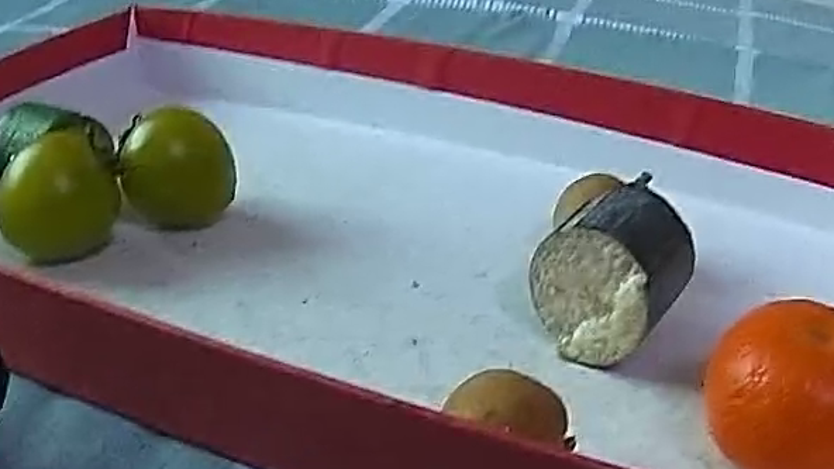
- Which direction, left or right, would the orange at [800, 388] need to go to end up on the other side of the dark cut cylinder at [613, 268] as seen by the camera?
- left
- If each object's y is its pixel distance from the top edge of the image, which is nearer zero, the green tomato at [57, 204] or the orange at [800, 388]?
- the green tomato
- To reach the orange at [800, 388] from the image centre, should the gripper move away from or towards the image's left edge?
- away from
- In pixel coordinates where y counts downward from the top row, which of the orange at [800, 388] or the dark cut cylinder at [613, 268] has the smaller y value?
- the dark cut cylinder
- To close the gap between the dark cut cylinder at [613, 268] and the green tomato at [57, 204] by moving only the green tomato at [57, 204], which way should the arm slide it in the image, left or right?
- right
